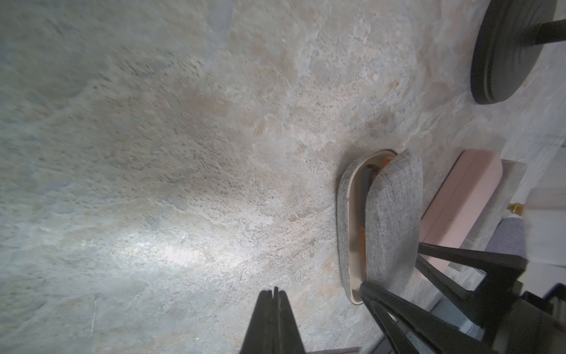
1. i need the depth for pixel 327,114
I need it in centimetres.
13.5 centimetres from the camera.
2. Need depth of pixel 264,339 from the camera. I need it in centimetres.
Estimated at 6.3 centimetres.
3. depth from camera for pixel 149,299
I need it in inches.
About 4.7 inches.
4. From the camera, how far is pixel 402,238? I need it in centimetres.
I'd say 17.3 centimetres.
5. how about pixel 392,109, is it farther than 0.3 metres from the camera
no
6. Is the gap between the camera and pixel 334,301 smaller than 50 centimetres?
yes
